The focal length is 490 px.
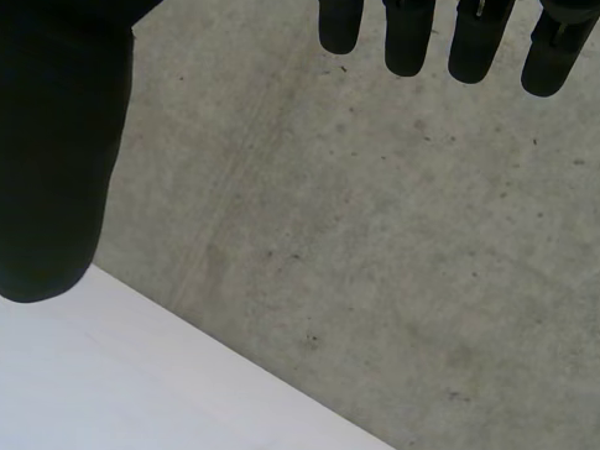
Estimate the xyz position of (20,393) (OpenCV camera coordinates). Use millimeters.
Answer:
(-244, 148, 426)

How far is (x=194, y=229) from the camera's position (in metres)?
0.73

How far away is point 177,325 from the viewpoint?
0.70 m

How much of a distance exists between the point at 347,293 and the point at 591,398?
0.34 metres

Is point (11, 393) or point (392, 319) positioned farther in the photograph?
point (392, 319)

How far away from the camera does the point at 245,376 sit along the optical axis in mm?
652

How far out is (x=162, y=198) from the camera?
73.9 cm

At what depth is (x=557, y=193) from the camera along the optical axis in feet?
1.95

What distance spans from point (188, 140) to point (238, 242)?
0.17 metres

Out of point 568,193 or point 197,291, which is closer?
point 568,193

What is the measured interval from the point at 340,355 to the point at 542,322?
0.876 ft

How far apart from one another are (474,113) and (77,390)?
1.809 feet

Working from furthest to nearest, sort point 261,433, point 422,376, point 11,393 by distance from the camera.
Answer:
1. point 422,376
2. point 261,433
3. point 11,393

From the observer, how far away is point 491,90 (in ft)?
2.01

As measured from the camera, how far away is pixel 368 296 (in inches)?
25.98

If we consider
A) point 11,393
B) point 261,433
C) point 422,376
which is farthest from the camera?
point 422,376

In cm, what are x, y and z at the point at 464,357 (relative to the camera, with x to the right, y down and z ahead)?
(21.7, 17.5, 62.8)

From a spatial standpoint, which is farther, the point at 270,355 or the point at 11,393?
the point at 270,355

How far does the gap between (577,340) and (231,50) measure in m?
0.60

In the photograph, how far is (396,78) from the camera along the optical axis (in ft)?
2.11

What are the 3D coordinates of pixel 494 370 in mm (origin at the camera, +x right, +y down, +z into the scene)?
(253, 190, 618)

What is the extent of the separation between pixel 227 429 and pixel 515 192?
446 millimetres

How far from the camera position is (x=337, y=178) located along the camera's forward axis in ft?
2.19
